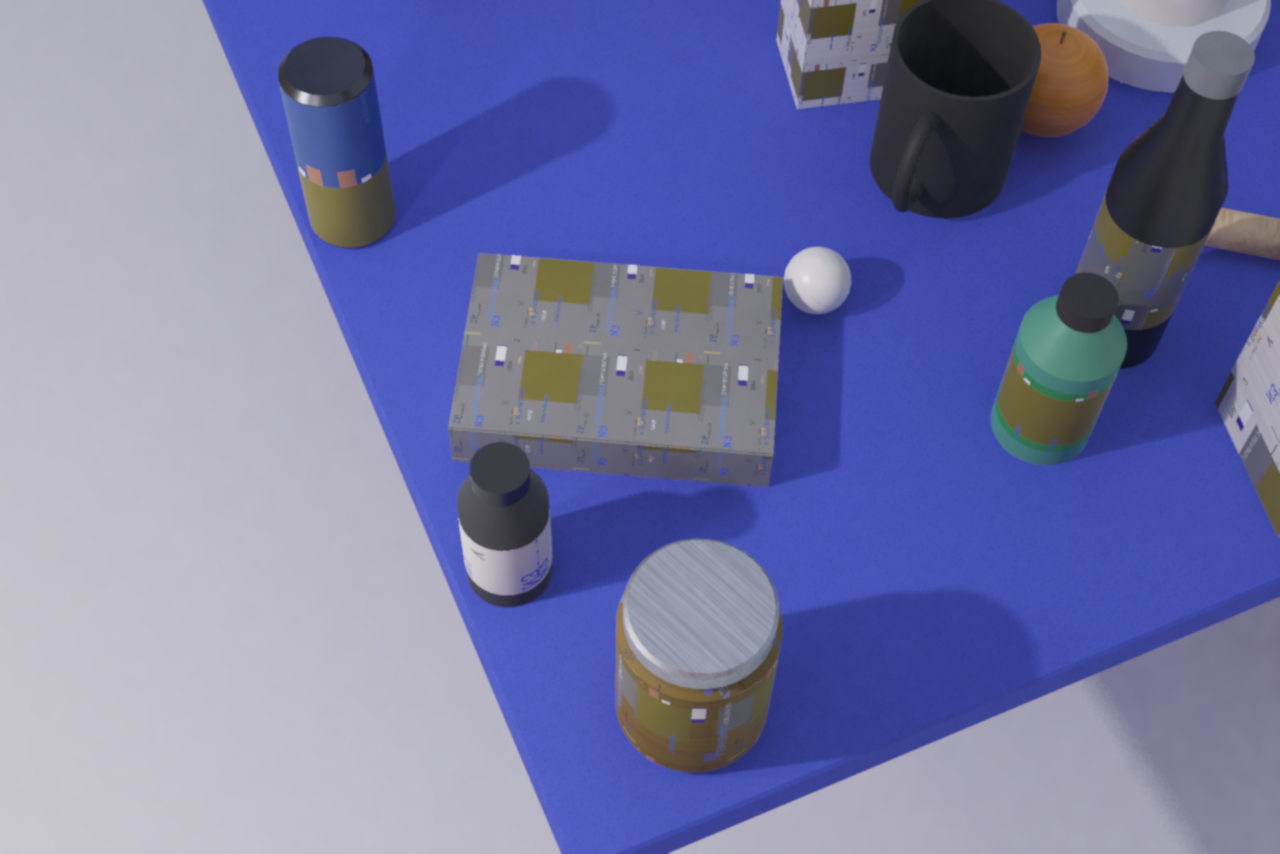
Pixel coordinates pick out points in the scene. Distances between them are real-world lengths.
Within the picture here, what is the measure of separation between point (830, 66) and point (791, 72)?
38mm

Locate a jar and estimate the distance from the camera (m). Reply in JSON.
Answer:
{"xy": [696, 654], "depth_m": 0.808}

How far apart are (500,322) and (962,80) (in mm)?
343

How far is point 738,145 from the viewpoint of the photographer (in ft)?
3.700

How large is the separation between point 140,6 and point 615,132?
1154mm

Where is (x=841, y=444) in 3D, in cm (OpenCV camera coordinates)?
(11.6, 1.0, 100.7)

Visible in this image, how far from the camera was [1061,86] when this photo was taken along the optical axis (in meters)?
1.084

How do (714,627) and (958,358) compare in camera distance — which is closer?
(714,627)

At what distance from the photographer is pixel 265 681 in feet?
5.312

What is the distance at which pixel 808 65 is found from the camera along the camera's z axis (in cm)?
111.1

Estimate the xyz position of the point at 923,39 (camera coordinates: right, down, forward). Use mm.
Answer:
(174, -238, 1078)

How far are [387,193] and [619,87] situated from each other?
0.188 metres

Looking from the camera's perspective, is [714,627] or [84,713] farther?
[84,713]

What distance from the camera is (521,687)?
0.923 metres

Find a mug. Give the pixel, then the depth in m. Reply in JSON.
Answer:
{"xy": [946, 128], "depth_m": 1.030}

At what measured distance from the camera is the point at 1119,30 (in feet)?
3.740

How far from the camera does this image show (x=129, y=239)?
6.213 ft

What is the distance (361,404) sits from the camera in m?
1.785
